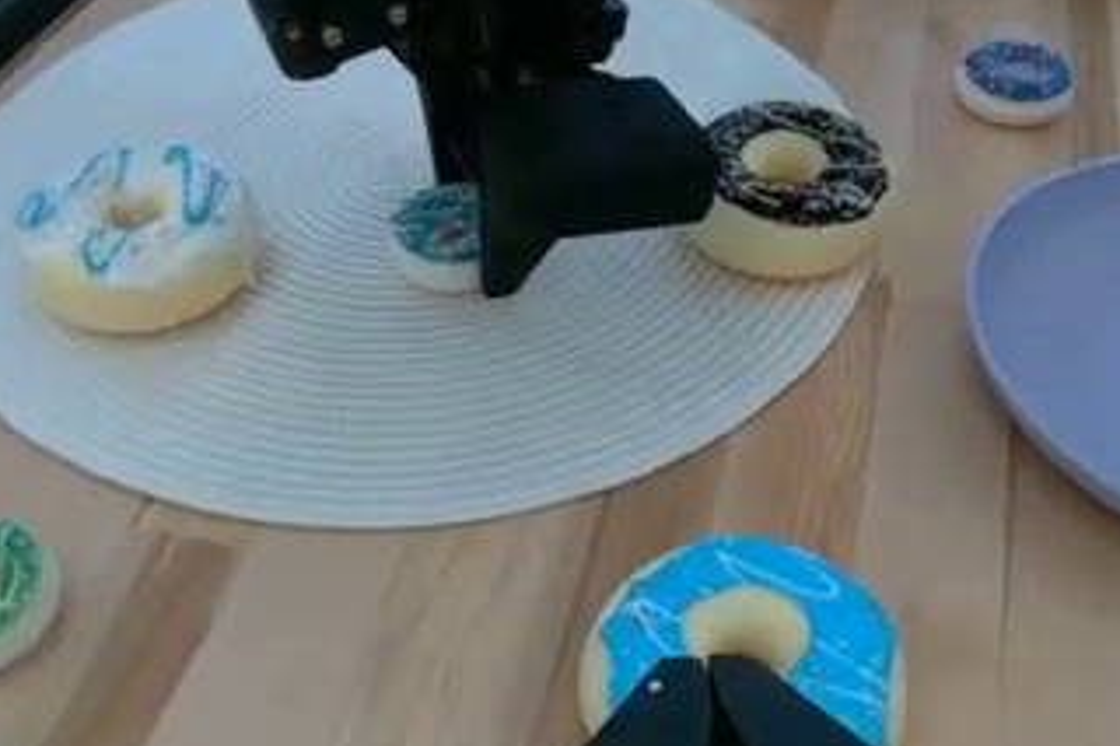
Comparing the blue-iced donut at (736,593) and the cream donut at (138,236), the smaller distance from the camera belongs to the blue-iced donut.
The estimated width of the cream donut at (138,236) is 7.8 centimetres.
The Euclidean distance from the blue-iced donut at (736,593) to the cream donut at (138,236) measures 23.8 centimetres.
